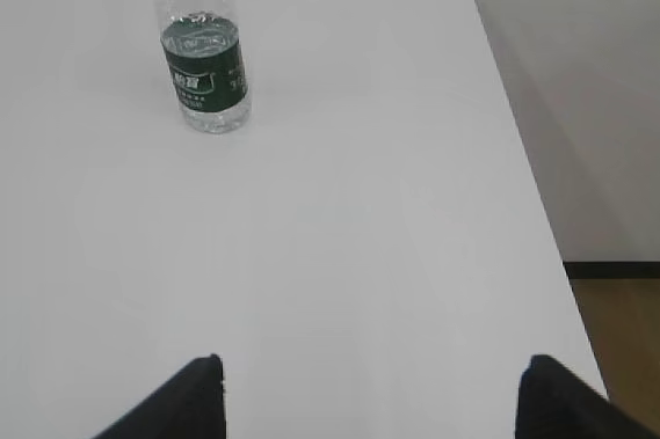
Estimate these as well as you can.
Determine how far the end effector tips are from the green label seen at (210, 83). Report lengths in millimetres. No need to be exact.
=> ~378 millimetres
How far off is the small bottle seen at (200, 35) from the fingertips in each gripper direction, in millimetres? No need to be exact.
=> 115 millimetres left / 48 millimetres up / 348 millimetres forward
